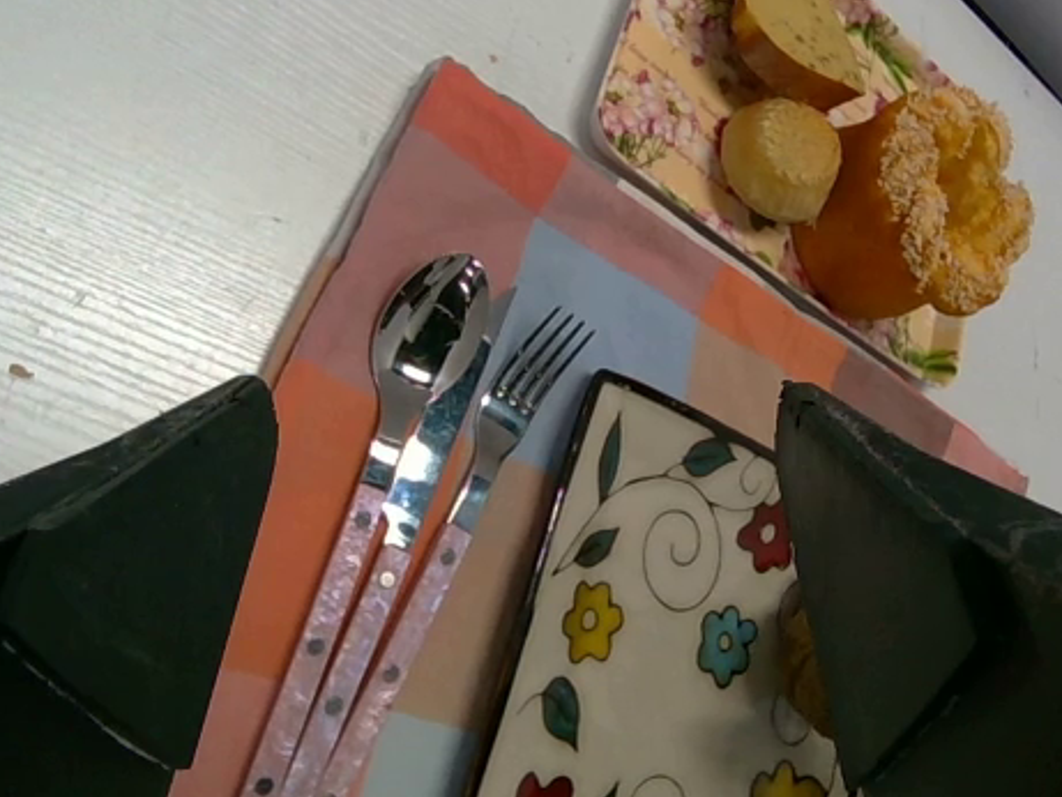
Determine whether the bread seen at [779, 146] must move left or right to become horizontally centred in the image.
Left
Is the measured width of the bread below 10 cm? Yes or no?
Yes
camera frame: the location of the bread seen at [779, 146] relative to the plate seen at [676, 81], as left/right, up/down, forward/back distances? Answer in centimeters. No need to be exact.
Right 5 cm, down 4 cm, back 2 cm
